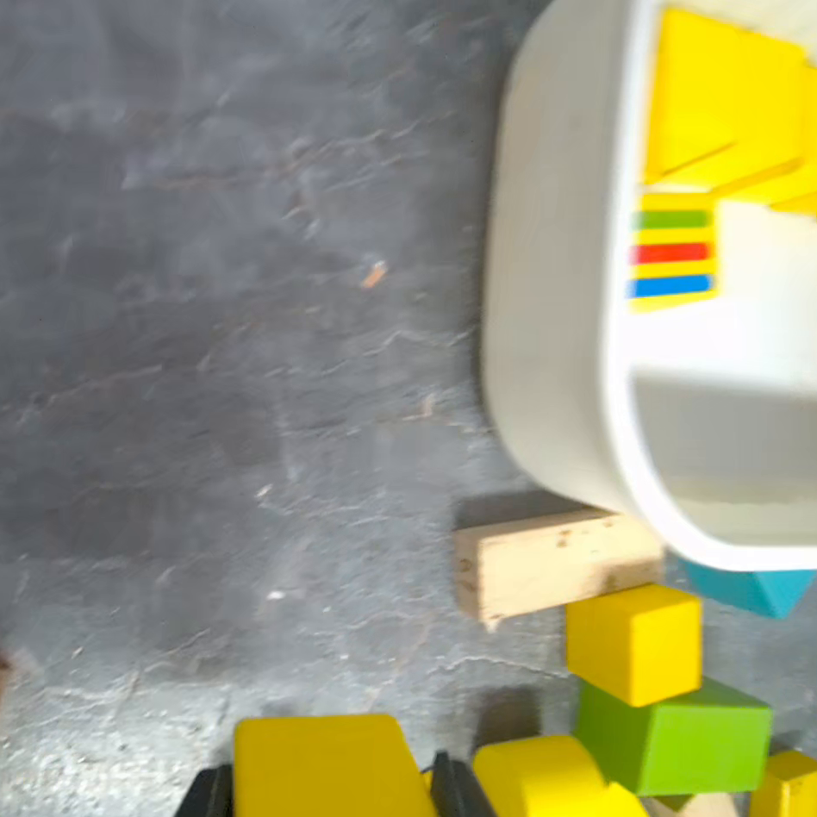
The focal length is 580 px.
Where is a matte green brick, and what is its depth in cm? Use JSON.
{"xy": [684, 744], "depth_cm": 18.7}
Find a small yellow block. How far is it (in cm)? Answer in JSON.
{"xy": [633, 633], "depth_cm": 17.6}
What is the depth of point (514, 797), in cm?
17.4
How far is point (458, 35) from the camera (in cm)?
16.9
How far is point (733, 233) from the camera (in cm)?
21.0
